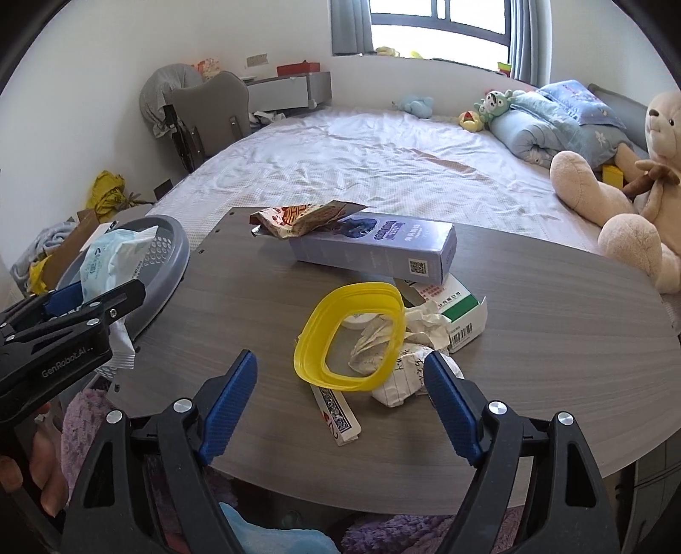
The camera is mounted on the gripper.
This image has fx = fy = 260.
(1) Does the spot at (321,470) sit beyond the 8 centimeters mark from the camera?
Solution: Yep.
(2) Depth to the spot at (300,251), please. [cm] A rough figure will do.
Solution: Approx. 26 centimeters.
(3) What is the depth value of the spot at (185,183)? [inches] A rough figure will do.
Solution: Approx. 27 inches.
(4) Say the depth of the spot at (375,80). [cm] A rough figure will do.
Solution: Approx. 129 centimeters.
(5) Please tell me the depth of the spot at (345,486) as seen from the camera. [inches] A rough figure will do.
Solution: Approx. 5 inches.
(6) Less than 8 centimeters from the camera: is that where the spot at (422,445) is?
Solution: Nope.
